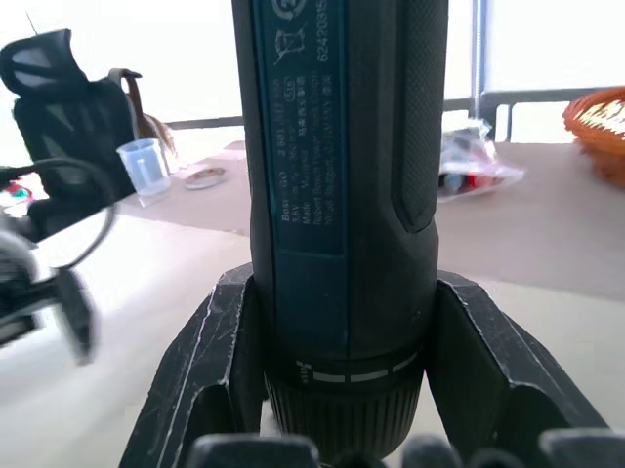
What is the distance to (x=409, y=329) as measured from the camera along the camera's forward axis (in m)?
0.072

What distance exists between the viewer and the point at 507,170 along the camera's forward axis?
1.584 feet

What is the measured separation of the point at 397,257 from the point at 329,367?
0.082ft

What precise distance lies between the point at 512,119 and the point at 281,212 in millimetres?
935

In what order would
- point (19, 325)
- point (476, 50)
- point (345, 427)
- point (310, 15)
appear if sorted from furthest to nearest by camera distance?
point (476, 50), point (19, 325), point (345, 427), point (310, 15)

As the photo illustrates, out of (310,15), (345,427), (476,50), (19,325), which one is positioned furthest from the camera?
(476,50)

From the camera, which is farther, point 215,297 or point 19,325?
point 19,325

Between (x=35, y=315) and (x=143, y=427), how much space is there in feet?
0.851

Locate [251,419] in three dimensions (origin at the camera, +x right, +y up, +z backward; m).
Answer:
(-0.010, -0.033, -0.066)

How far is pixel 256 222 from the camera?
71mm

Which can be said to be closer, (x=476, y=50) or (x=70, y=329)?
(x=70, y=329)

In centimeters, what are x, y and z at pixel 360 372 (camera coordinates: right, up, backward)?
(0.9, -2.7, -7.2)

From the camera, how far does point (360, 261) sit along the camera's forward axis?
2.54 inches

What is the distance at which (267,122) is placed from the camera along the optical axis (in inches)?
2.45

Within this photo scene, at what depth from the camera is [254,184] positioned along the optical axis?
68 mm

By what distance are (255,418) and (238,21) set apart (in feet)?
0.224

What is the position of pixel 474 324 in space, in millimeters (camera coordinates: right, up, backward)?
(28, -16, -66)

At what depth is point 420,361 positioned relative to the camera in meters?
0.080

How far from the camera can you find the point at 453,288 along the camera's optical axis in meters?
0.075

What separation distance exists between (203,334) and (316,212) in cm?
2.8

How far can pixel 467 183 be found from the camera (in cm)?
50.8
